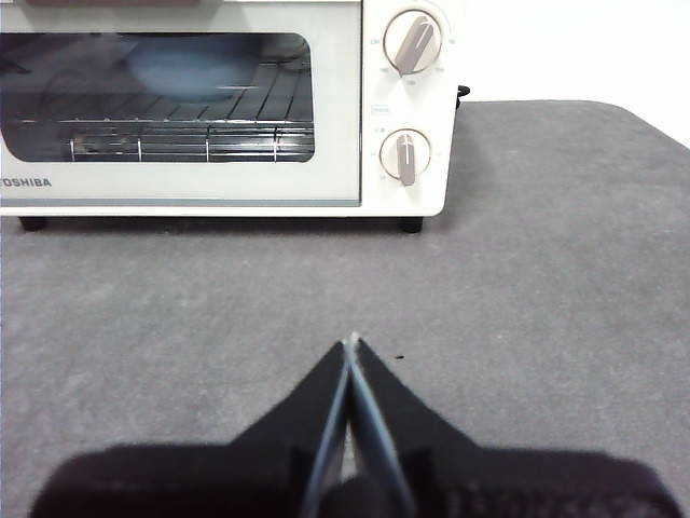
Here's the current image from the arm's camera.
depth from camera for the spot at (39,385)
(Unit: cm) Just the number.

27.1

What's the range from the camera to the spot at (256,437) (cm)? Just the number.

8.1

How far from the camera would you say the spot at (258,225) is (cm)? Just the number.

41.9

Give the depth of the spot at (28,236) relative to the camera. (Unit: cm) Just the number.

40.0

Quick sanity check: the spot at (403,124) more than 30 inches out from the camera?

No.

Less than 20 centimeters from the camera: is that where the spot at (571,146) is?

No.

